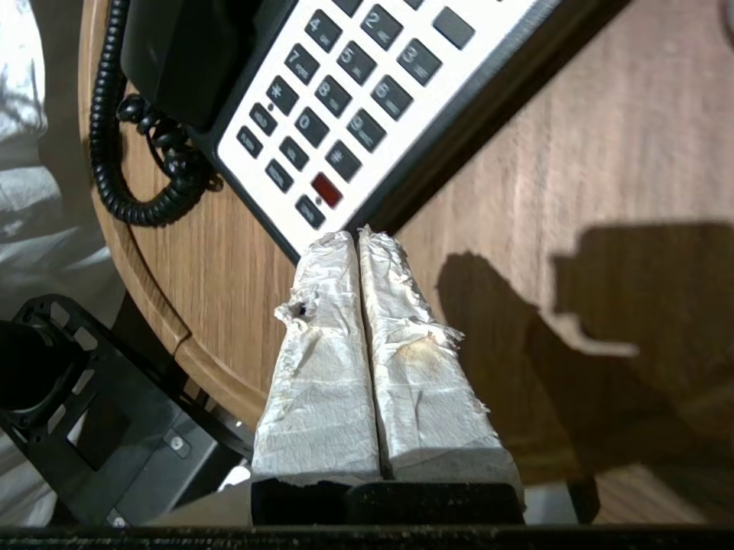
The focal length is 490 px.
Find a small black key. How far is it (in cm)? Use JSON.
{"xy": [420, 63], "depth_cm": 17.0}
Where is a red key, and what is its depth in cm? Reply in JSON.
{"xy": [322, 184], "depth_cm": 20.2}
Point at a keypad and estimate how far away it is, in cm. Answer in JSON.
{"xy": [332, 94], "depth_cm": 19.2}
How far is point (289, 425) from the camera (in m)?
0.076
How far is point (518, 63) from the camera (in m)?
0.160
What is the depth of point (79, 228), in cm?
57.3
